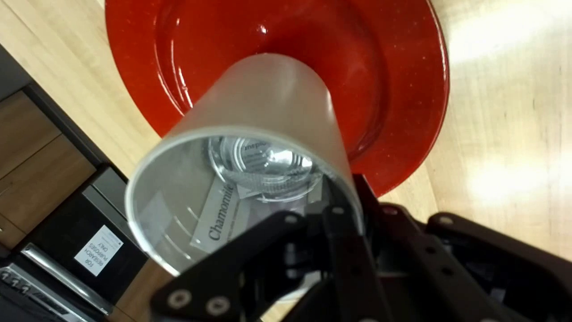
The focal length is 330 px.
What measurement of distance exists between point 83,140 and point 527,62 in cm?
256.6

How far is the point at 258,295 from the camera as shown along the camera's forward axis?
0.102 meters

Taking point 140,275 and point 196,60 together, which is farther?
point 140,275

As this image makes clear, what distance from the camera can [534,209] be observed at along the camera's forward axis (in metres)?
0.261

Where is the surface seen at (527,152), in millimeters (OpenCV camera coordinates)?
(170, -6, 231)

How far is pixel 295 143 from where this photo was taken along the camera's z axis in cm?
11.8

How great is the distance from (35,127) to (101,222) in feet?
2.473

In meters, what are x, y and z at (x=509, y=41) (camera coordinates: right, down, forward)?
(0.128, -0.069, 0.190)

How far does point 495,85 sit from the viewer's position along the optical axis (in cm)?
20.8

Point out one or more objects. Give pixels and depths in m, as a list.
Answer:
- packet (219,219): 0.192 m
- white cup (268,103): 0.140 m
- red plate (410,85): 0.207 m

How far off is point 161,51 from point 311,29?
0.424 ft

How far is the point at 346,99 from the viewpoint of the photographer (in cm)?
24.6

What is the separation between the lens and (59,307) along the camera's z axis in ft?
7.045

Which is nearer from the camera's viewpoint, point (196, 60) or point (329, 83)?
point (329, 83)

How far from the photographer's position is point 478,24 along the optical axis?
18.9cm

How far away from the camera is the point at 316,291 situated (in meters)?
0.088

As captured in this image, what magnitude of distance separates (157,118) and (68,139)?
2.372 m
